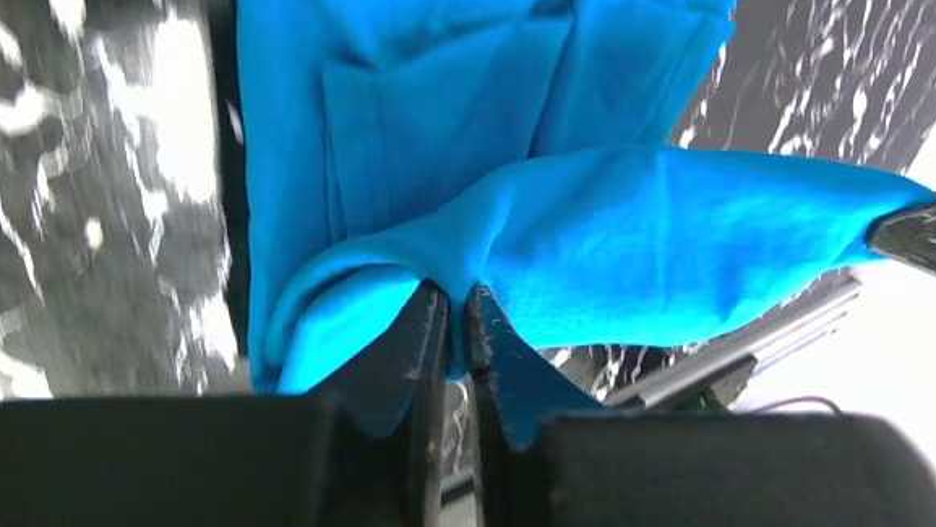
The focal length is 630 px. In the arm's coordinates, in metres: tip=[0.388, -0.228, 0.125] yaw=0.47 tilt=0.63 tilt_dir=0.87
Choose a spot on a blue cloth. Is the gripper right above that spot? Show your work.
Blue cloth: at (484, 25)
Where the gripper would land: (295, 116)
Error right in the picture ≈ 0.077 m
Error up in the picture ≈ 0.018 m
Picture right, in the arm's axes = (cos(yaw), sin(yaw)) = (cos(0.47), sin(0.47)) = (0.892, 0.453)
Picture up, in the arm's axes = (-sin(yaw), cos(yaw)) = (-0.453, 0.892)
Move = error right · picture right + error up · picture up = 0.077 · (0.892, 0.453) + 0.018 · (-0.453, 0.892) = (0.061, 0.051) m
New position = tip + move = (0.388, -0.228) + (0.061, 0.051) = (0.449, -0.177) m
Distance to move = √(0.061² + 0.051²) = 0.080 m
Lined up (within 0.02 m)? 0.080 ≥ 0.02, so no
